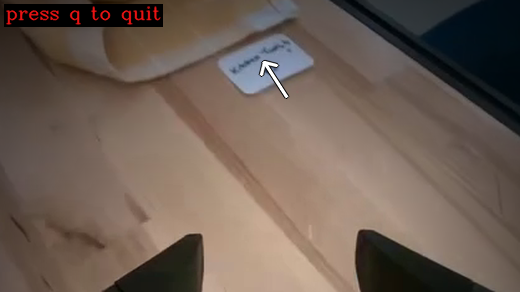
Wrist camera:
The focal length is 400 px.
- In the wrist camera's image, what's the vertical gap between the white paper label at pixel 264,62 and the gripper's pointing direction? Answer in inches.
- Up: 1.6 inches
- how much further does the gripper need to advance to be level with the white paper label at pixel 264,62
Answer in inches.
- Approximately 6.4 inches
